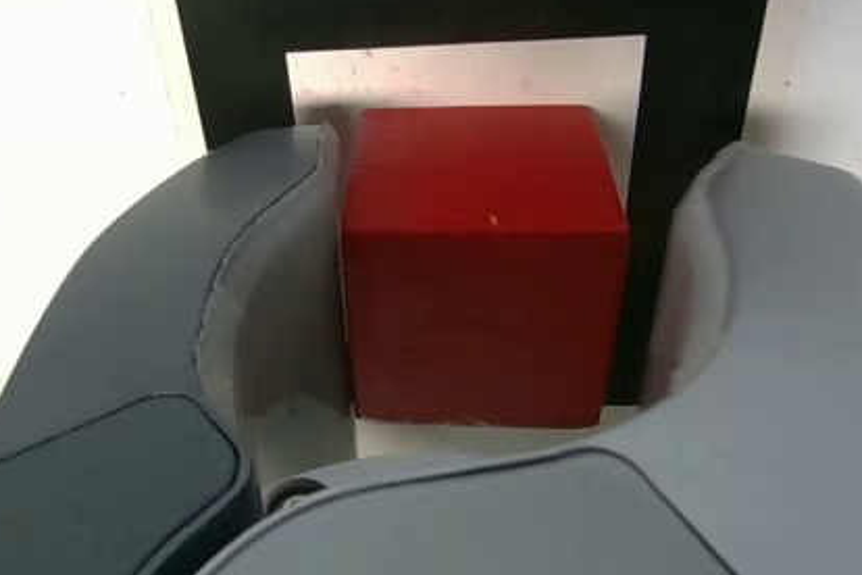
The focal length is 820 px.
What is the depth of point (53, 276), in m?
0.18
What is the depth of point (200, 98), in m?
0.15
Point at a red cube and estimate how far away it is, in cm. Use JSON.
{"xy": [484, 255], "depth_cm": 11.5}
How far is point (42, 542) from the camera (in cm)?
6.4
